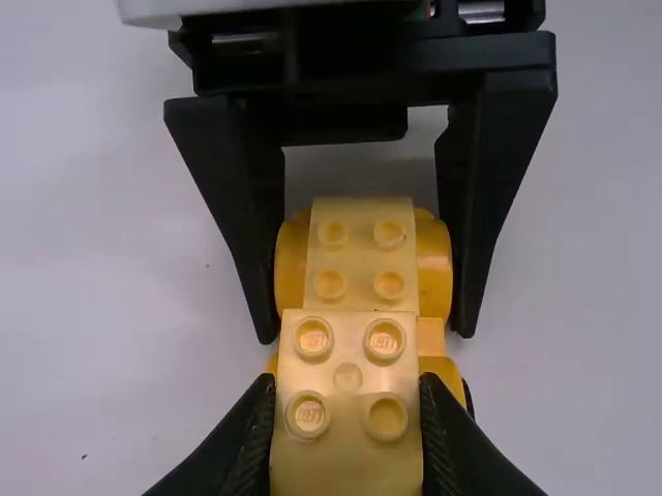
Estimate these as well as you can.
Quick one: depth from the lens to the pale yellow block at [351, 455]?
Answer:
0.082 m
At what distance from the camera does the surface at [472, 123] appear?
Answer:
0.107 m
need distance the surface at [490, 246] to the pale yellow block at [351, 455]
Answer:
0.070 m
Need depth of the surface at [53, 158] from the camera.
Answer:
0.194 m
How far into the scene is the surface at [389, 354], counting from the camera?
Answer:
0.088 m
